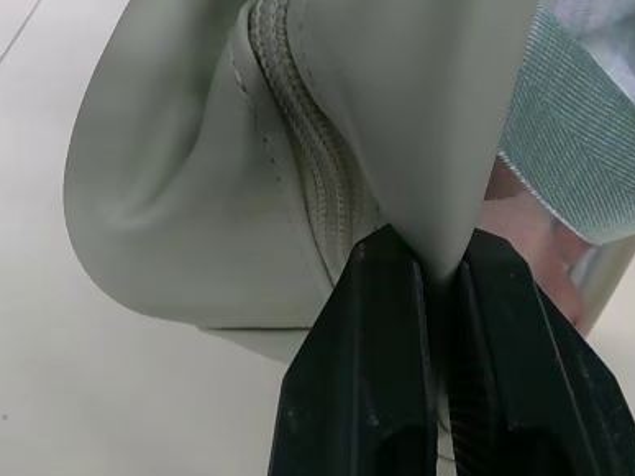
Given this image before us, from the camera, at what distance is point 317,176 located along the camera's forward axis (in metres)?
0.101

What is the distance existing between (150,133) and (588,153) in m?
0.071

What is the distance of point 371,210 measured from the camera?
0.101 metres

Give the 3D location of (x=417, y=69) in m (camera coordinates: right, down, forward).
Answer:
(0.012, -0.020, 0.075)

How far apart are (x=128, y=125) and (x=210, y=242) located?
23 mm

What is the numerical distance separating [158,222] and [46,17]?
251 mm

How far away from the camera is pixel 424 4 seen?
0.074 metres

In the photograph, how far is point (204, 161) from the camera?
10.4cm

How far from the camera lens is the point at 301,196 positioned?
10.4cm

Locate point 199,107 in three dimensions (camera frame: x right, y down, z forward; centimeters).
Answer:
(-1.9, -2.1, 10.7)

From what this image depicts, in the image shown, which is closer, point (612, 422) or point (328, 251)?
point (612, 422)

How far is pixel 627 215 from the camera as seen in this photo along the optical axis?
0.371 ft

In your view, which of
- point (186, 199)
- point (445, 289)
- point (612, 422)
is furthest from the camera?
point (186, 199)

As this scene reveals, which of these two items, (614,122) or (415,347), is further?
(614,122)

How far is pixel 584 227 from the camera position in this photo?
0.113 meters

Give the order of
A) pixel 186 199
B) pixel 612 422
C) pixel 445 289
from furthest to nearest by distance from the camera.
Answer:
pixel 186 199
pixel 445 289
pixel 612 422

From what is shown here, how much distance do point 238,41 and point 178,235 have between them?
34 millimetres

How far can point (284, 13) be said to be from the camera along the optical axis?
9.1cm

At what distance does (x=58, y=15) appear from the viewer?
311mm

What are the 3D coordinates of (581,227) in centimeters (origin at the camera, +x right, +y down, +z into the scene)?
(4.7, -0.2, 11.3)

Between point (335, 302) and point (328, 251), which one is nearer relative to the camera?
point (335, 302)

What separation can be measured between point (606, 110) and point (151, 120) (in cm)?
7.2
